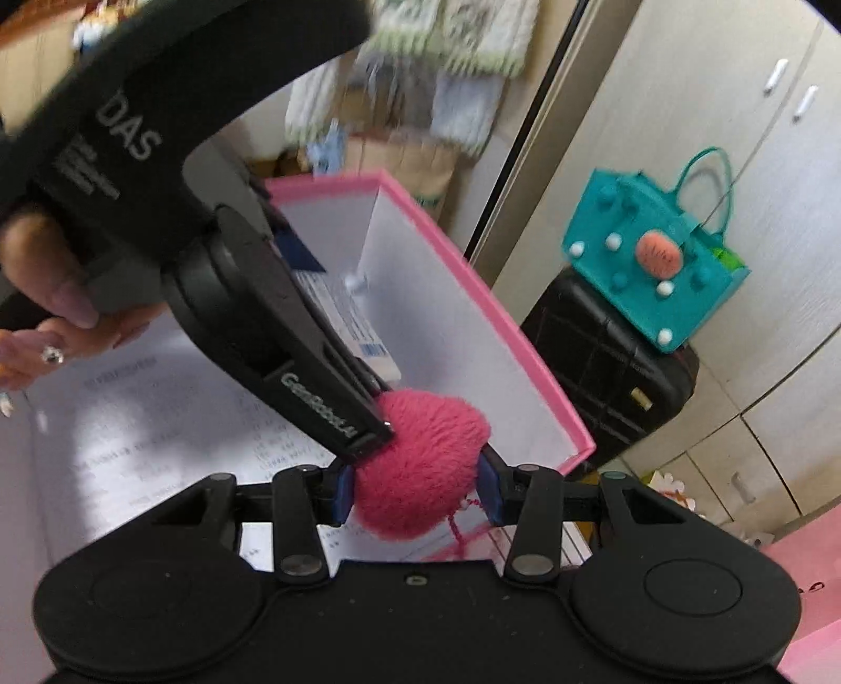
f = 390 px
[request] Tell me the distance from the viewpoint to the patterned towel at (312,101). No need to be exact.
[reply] 31 in
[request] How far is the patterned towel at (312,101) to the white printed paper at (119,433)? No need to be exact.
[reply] 36 in
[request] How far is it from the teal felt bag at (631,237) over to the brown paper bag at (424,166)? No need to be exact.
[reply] 26 in
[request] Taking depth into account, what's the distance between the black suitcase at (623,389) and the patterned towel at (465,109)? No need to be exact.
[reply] 34 in
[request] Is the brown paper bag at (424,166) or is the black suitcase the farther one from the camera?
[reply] The brown paper bag
